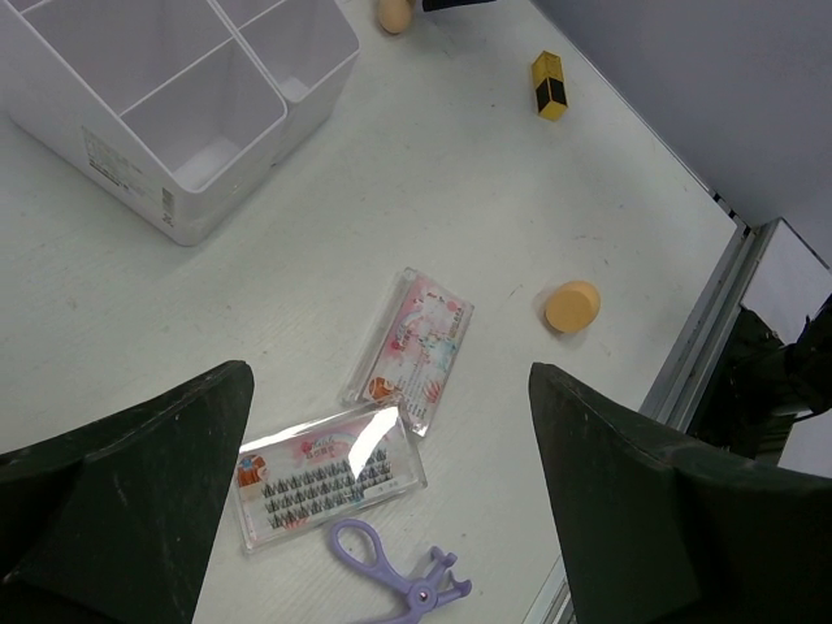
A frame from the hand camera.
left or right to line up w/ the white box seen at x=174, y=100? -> Left
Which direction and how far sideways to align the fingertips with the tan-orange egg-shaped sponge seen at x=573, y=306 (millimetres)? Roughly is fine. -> Right by 144mm
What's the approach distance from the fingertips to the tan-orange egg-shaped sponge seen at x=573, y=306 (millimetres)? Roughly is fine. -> ~196mm
